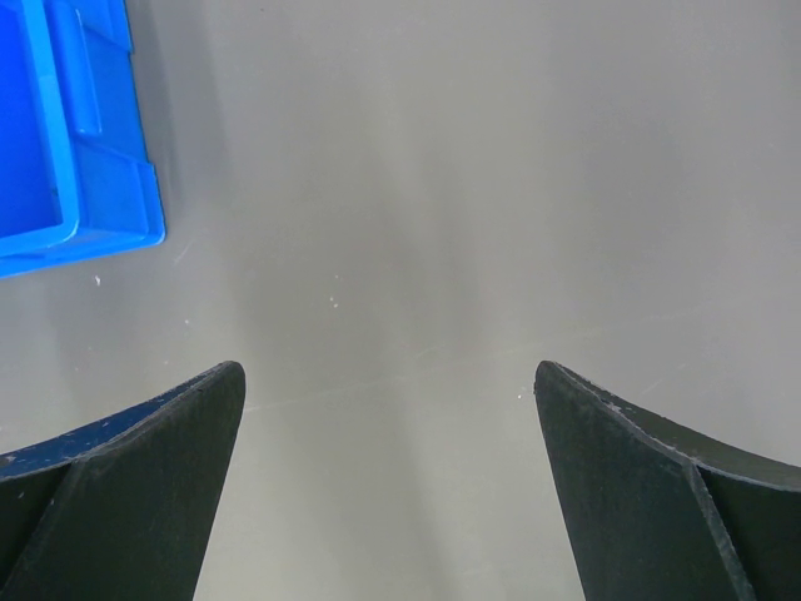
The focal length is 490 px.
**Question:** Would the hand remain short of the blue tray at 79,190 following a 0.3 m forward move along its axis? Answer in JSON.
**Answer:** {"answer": false}

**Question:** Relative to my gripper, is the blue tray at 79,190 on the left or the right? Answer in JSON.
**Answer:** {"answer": "left"}

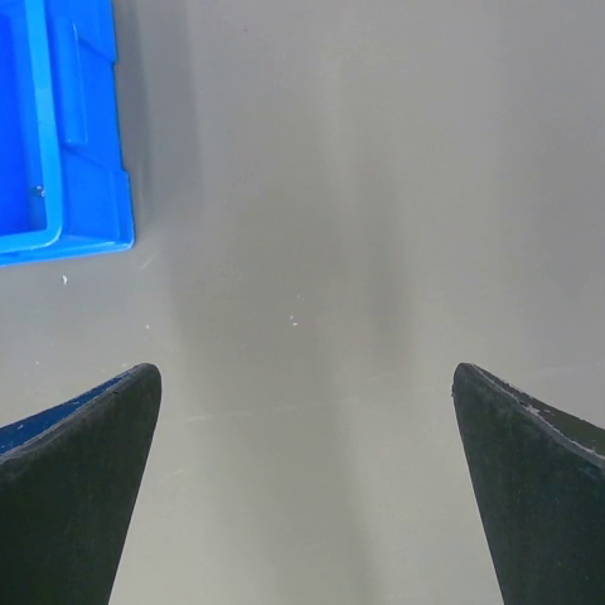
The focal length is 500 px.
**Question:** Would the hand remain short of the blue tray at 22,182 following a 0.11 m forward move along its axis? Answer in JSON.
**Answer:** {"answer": true}

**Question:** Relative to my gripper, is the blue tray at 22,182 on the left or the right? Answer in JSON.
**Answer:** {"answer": "left"}

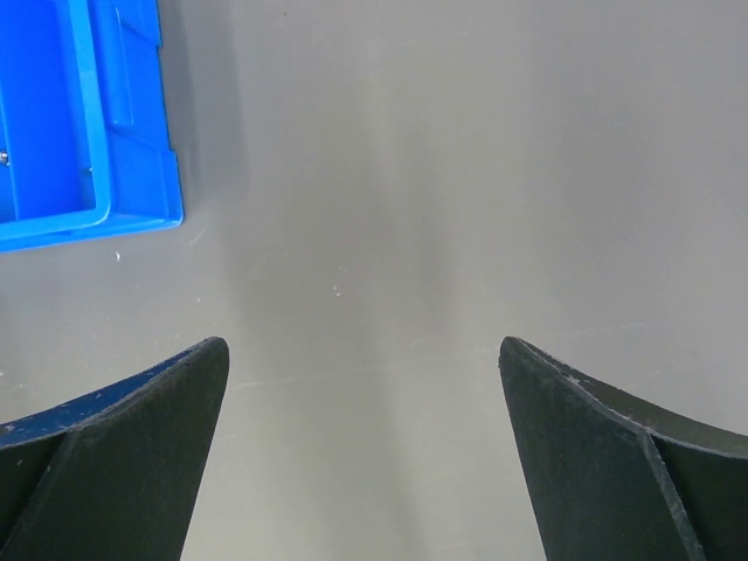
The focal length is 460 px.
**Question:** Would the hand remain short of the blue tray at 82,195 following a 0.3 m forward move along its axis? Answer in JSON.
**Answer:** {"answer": false}

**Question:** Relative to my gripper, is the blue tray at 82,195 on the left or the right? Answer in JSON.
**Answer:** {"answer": "left"}

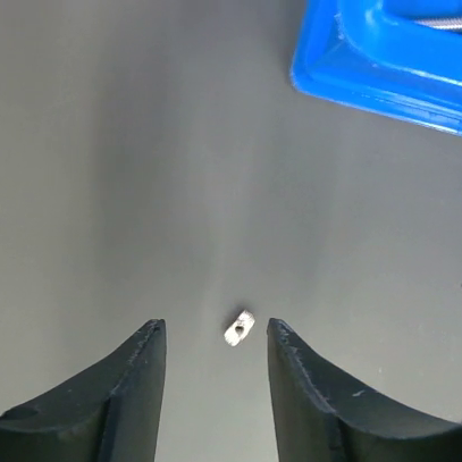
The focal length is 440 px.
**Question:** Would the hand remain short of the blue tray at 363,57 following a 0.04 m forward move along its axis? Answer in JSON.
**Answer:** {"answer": false}

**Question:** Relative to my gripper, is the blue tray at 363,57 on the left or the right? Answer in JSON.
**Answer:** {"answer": "right"}

